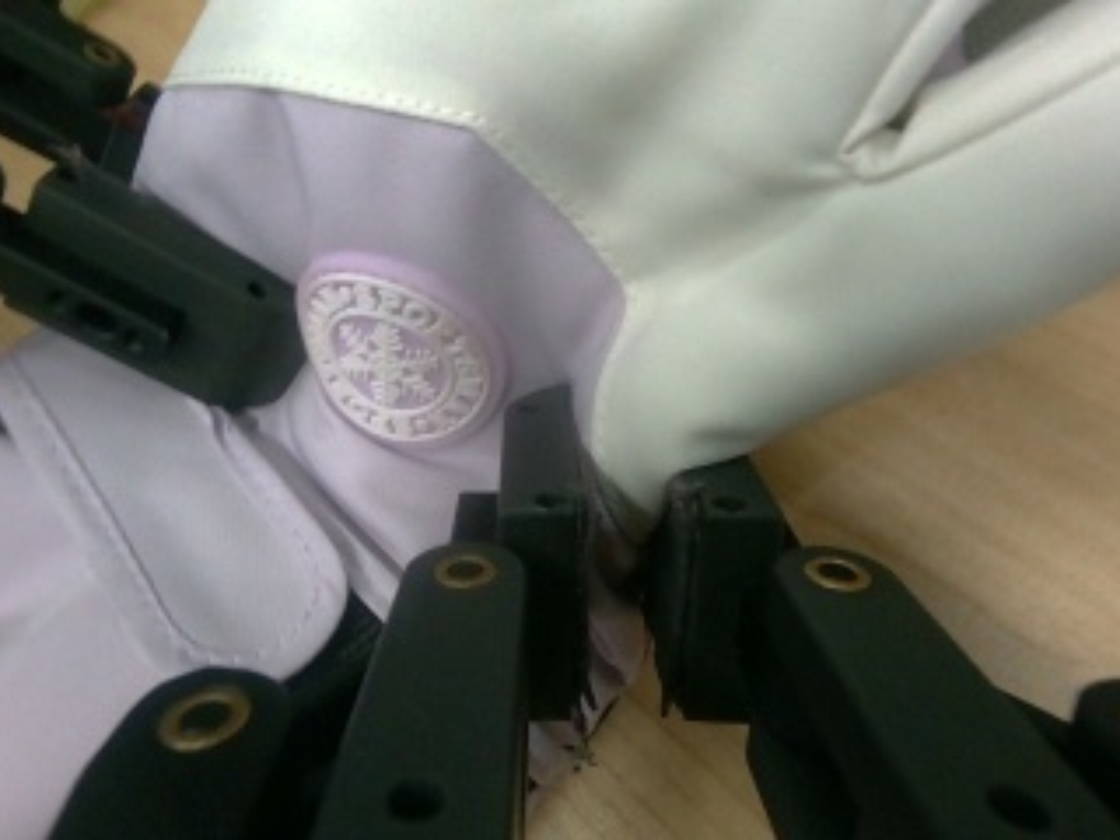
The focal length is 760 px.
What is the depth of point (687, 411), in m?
0.09
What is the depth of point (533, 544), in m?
0.08
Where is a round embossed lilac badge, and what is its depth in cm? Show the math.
Position in the image: (393, 358)
Edge pixels: (308, 274), (475, 428)
Span in pixels = √((475 - 308)² + (428 - 274)²) = 227 px
Actual span ≈ 3.0 cm
Distance = focal length · actual span / span in pixels = 760 · 3.0 / 227 = 10.0 cm
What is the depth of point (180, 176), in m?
0.09
